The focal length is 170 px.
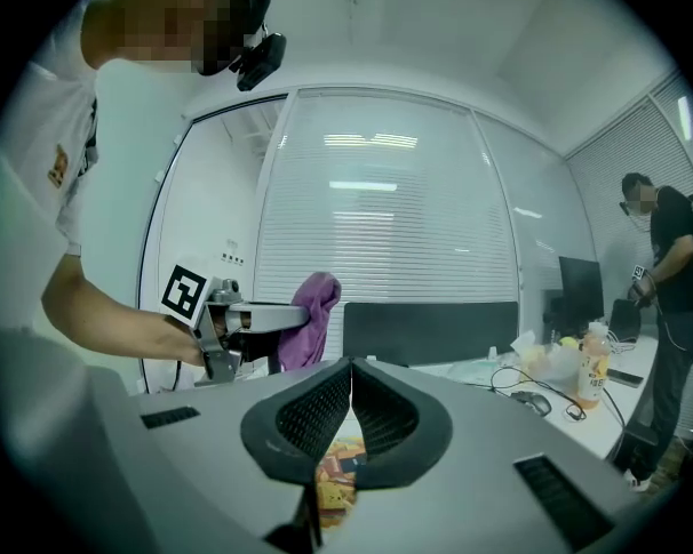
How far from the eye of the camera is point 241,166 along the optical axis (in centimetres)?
203.7

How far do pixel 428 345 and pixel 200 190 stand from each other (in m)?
2.385

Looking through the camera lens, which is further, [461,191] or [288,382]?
[461,191]

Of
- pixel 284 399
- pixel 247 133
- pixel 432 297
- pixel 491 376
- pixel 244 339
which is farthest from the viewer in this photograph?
pixel 247 133

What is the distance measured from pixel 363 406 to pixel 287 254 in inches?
25.81

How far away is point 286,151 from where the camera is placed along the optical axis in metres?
0.748

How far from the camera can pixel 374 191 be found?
71.4cm

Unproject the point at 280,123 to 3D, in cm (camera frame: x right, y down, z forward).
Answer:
(-38.2, -87.6, 75.5)

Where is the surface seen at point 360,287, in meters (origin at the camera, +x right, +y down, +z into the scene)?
(0.055, 0.040, 0.656)

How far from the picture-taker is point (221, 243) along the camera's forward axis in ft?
6.079

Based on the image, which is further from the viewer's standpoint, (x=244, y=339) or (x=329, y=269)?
(x=329, y=269)

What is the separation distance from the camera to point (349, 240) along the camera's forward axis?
682 mm

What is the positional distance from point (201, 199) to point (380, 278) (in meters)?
2.064

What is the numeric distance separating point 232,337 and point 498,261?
101.6 centimetres

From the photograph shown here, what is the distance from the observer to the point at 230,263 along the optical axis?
2.042m

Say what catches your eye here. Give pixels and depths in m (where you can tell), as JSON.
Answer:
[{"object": "person", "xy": [668, 279]}, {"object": "cloth", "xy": [312, 318], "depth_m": 0.218}]

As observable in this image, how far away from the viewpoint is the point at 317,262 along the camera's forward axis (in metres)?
0.670

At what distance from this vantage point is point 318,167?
2.399 feet
